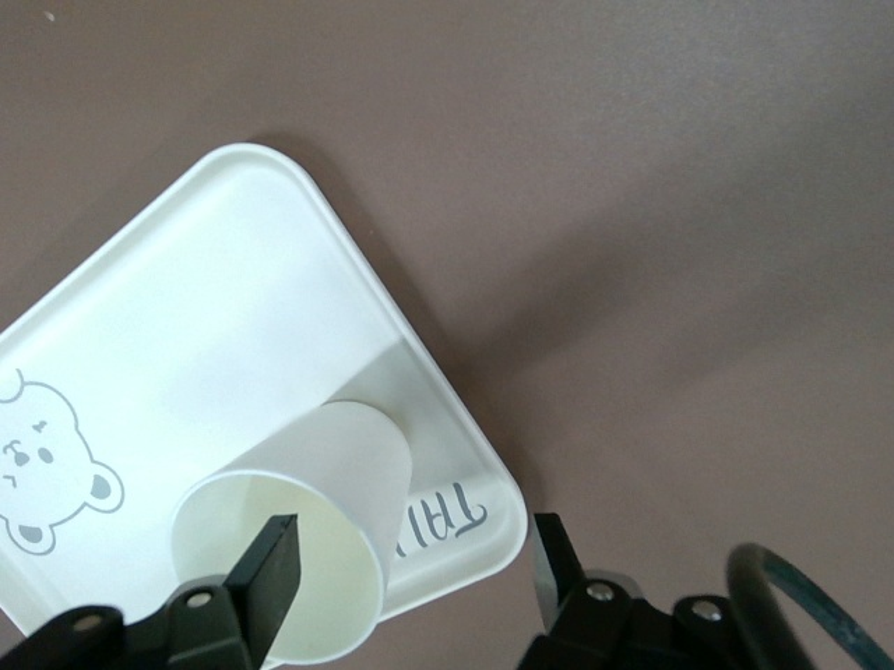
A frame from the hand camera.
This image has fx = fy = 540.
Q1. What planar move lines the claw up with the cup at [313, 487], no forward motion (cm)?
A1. left by 3.1 and up by 1.3

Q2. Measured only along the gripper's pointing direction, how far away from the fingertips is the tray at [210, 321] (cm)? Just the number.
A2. 9.6

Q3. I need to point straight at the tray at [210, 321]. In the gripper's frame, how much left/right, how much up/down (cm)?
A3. left by 10.0 and up by 5.6

